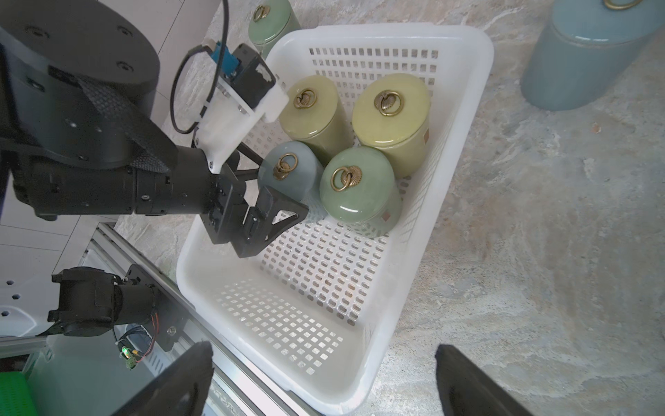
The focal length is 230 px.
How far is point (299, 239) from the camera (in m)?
0.362
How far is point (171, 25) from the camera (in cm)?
62.3
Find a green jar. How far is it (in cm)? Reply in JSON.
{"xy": [312, 117], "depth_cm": 27.9}
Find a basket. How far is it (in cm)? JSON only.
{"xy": [306, 305], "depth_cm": 33.3}
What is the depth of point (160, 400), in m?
0.064
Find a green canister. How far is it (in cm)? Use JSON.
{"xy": [391, 110], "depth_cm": 23.5}
